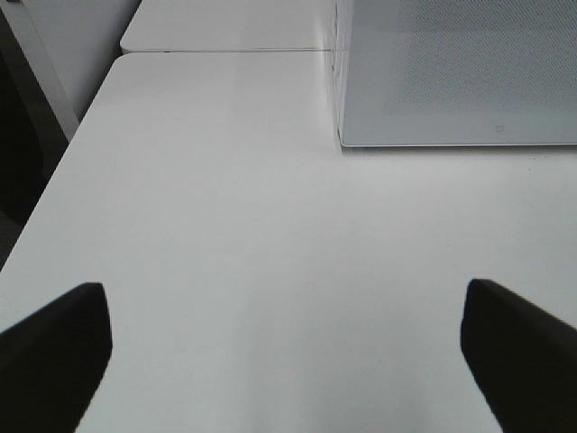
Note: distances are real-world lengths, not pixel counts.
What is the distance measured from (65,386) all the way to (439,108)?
1.435ft

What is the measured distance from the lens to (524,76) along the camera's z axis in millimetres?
434

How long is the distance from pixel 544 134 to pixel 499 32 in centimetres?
14.5

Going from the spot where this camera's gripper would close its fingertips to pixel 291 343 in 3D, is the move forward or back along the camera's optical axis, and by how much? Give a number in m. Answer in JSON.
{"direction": "forward", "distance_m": 0.243}

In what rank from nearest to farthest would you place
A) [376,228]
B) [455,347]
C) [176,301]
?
[455,347], [176,301], [376,228]

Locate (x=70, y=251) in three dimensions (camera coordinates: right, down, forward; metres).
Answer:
(-0.212, 0.053, 0.440)

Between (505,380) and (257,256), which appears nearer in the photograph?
(505,380)

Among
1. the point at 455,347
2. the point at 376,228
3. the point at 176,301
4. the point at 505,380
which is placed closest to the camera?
the point at 505,380

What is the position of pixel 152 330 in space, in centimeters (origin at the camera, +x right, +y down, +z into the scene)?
(-11.3, 11.3, 37.7)

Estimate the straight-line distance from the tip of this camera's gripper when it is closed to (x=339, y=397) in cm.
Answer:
24.6

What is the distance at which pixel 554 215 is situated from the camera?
440 millimetres

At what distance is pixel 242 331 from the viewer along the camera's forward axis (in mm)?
372

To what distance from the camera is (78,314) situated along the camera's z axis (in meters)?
0.10

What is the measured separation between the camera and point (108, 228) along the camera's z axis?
457 millimetres

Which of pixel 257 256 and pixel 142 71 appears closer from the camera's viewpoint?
pixel 257 256

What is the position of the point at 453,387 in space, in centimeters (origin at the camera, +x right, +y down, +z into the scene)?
(12.4, 14.2, 33.6)

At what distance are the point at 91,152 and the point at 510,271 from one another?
1.546 feet

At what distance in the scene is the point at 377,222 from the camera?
17.55 inches

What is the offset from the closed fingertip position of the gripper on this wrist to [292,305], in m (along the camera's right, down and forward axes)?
(0.005, 0.063, 0.266)

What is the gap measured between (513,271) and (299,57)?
1.377 feet

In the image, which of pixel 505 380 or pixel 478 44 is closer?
pixel 505 380

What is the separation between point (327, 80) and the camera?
24.28 inches

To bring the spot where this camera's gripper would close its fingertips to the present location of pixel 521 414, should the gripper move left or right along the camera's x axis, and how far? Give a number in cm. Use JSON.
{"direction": "right", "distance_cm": 5.1}

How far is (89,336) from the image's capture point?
10.8cm

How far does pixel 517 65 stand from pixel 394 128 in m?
0.13

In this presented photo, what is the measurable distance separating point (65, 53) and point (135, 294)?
1.194ft

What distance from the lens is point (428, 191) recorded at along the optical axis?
467mm
